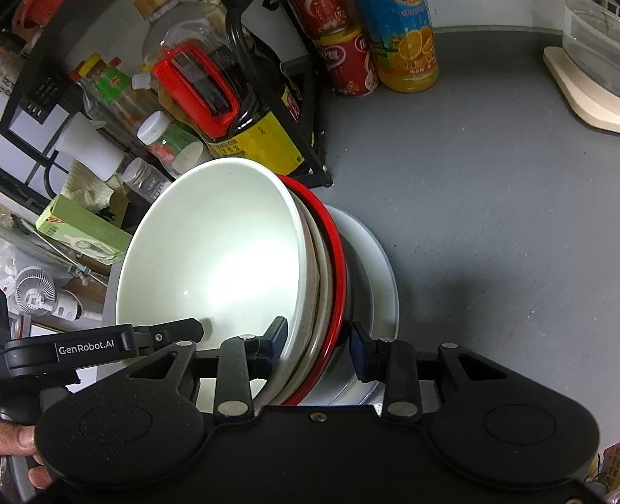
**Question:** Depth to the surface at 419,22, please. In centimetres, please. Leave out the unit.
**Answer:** 22.2

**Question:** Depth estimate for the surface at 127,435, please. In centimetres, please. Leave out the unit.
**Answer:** 3.9

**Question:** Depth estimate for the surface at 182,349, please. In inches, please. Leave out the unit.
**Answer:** 3.2

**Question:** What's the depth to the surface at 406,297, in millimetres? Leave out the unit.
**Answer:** 238

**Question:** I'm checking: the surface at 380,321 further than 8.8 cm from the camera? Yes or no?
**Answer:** yes

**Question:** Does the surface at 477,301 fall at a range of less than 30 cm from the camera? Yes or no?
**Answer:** yes

